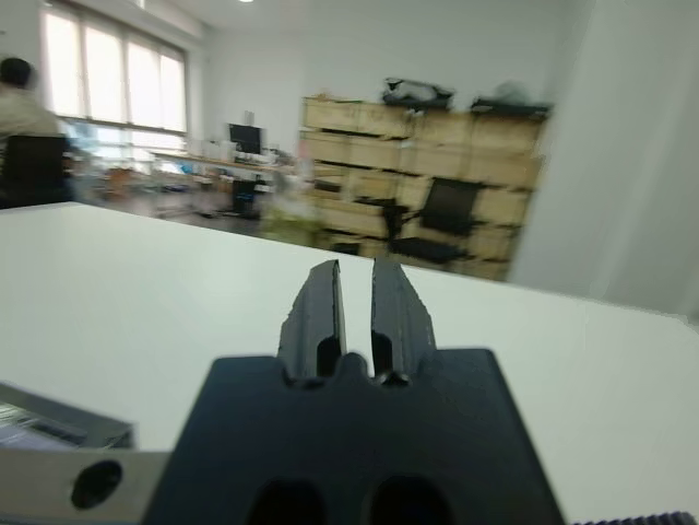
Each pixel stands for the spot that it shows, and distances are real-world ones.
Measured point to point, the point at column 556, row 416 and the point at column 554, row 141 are 2.5 meters apart.
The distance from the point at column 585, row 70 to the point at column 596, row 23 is 0.3 meters.
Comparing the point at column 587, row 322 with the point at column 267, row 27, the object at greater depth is the point at column 267, row 27.
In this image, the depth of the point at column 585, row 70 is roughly 2.1 meters.
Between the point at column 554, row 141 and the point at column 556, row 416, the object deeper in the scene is the point at column 554, row 141.
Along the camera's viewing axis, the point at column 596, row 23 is 2.0 meters out.
